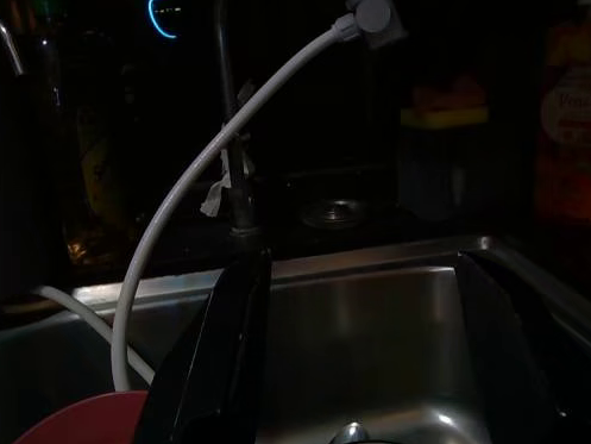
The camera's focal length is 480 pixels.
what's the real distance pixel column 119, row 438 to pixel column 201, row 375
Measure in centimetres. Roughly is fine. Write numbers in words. Thirty-one centimetres
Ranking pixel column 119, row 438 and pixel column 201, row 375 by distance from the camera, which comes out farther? Pixel column 119, row 438
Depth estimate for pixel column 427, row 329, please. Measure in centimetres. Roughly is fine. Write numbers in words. Forty-seven centimetres
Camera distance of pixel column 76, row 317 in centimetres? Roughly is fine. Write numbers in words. Forty-six centimetres
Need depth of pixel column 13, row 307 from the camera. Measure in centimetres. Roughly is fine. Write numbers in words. Forty-six centimetres
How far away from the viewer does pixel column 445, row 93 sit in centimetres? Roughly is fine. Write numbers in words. Fifty centimetres
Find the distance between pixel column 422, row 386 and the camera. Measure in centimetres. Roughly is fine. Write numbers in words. Forty-nine centimetres
